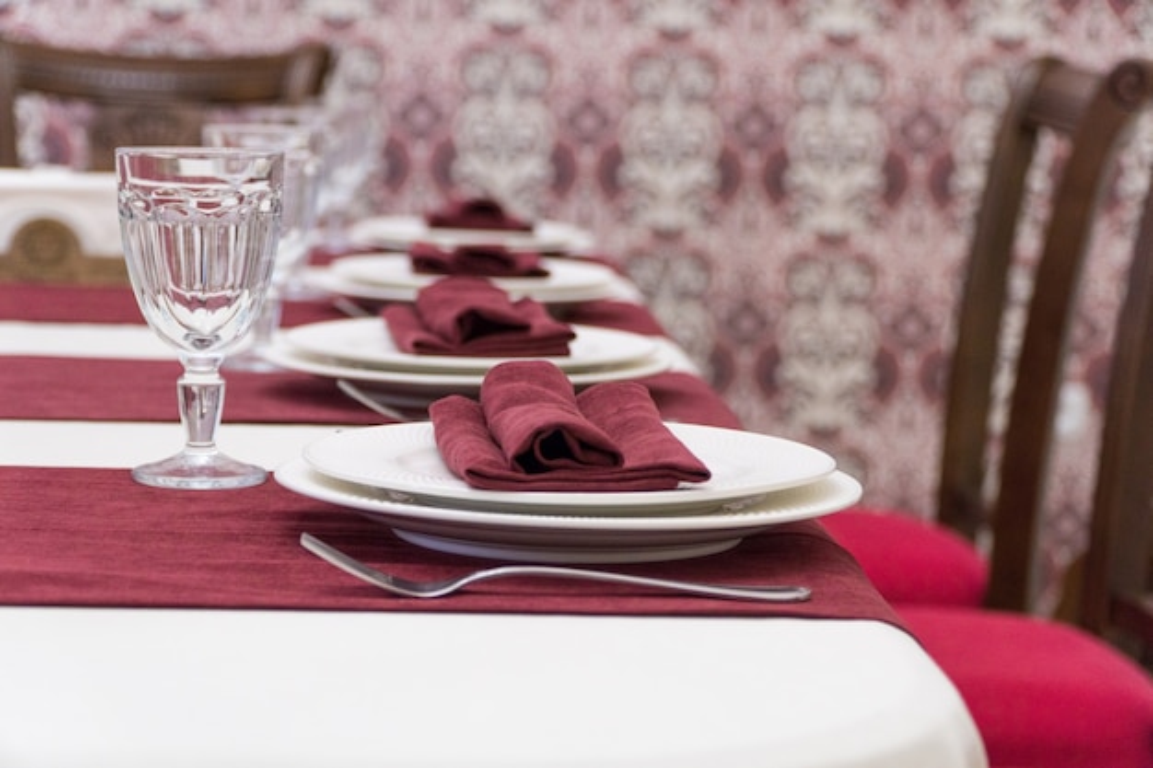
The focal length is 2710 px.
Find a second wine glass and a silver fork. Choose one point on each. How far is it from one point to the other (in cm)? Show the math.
Second wine glass: pixel (291, 216), depth ≈ 168.8 cm
Silver fork: pixel (544, 571), depth ≈ 112.3 cm
Difference in the image plane ≈ 24.5 cm
Depth difference = 168.8 - 112.3 = 56.5 cm
Distance = sqrt(difference in the image plane^2 + depth difference^2) = sqrt(24.5^2 + 56.5^2) = 61.6 cm
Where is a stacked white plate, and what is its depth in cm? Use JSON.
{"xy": [570, 522], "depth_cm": 112.4}
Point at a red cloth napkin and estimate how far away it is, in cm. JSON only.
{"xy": [559, 435], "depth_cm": 118.3}
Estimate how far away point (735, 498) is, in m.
1.186
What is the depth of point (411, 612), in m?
1.090
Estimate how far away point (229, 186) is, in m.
1.300
